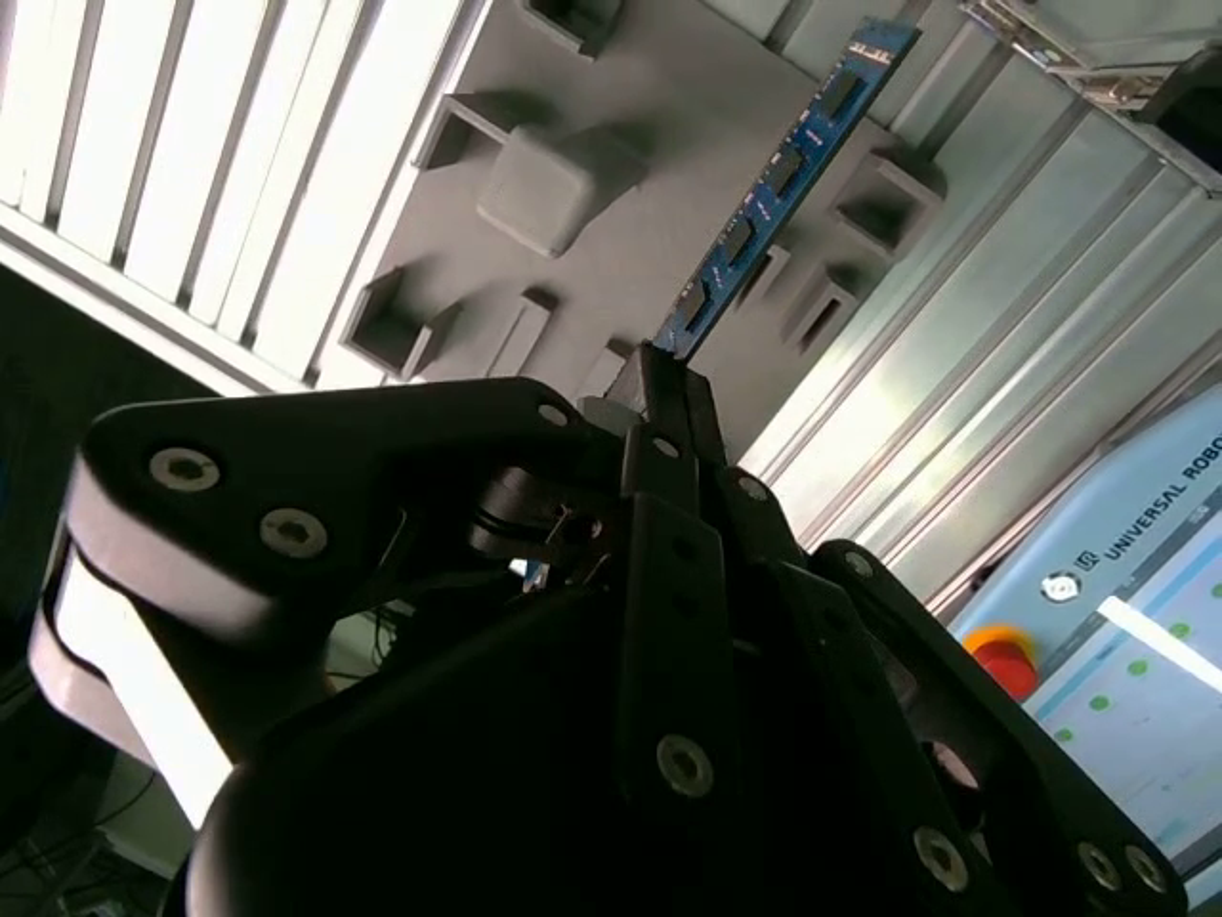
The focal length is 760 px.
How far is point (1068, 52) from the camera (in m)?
0.251
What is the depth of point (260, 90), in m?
0.352
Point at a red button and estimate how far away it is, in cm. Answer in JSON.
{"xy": [1003, 658], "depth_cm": 36.3}
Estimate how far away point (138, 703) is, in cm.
7.3
